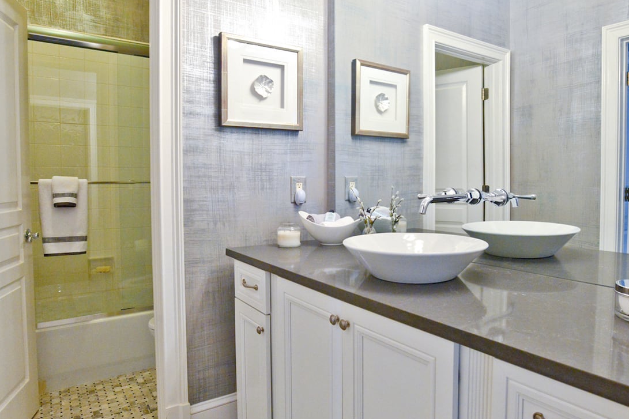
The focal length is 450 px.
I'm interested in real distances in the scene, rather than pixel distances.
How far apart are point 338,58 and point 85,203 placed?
1681 millimetres

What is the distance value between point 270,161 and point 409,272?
1.00m

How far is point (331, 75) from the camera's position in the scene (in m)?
2.03

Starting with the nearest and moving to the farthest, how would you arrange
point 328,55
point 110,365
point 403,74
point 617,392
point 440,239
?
point 617,392 < point 440,239 < point 403,74 < point 328,55 < point 110,365

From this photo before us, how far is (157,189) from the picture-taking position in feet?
5.75

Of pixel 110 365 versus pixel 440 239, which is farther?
pixel 110 365

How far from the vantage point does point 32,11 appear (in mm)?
2706

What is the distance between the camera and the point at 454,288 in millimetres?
1089

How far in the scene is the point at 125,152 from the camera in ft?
9.88

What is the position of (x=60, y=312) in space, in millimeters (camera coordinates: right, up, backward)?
(-1492, -609, -2761)

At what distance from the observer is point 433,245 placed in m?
1.41

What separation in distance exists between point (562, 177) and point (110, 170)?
8.81 feet

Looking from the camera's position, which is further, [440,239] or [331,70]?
[331,70]

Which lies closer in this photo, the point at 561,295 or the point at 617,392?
the point at 617,392

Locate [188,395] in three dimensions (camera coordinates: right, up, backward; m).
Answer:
(-0.50, -0.74, -1.83)

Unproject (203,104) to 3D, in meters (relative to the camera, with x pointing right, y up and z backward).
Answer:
(-0.43, 0.41, -1.78)

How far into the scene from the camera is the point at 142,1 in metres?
3.01

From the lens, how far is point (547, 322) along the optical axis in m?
0.82

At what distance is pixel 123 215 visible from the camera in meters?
3.02

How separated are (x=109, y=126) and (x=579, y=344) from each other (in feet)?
9.73

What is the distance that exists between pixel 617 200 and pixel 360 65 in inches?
46.6

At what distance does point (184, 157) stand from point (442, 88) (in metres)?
0.99

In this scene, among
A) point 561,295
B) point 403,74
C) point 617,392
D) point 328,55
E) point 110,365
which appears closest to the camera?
point 617,392
